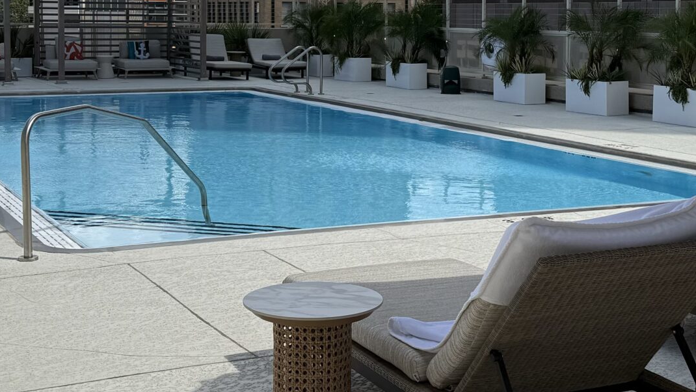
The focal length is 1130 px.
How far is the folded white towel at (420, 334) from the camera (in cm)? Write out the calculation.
Endpoints: (387, 323), (451, 328)
Actual span ~ 20.3 cm
Span in pixels = sqrt((451 - 387)**2 + (328 - 323)**2) = 64 px
Distance = focal length * actual span / span in pixels = 1130 * 20.3 / 64 = 358.4 cm
